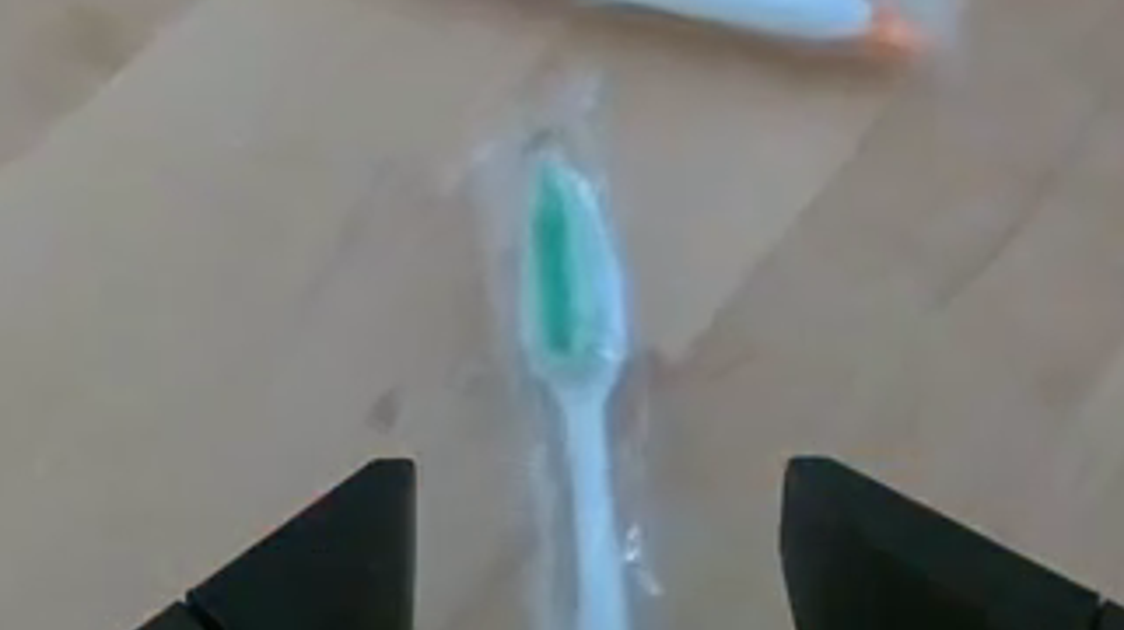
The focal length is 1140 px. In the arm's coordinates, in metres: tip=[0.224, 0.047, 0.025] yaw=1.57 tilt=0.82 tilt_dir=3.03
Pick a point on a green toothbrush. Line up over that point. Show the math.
Green toothbrush: pixel (569, 274)
Where the gripper would land: (535, 580)
Offset right in the image ≈ 0.004 m
Offset up in the image ≈ 0.041 m
Image right, in the arm's axes = (cos(yaw), sin(yaw)) = (cos(1.57), sin(1.57)) = (0.001, 1.000)
Image up, in the arm's axes = (-sin(yaw), cos(yaw)) = (-1.000, 0.001)
Move = offset right × image right + offset up × image up = 0.004 × (0.001, 1.000) + 0.041 × (-1.000, 0.001) = (-0.041, 0.004) m
Target = tip + move = (0.224, 0.047) + (-0.041, 0.004) = (0.183, 0.051) m
Distance to move = √((-0.041)² + 0.004²) = 0.041 m
Already lined up (within 0.02 m)? 0.041 ≥ 0.02, so no
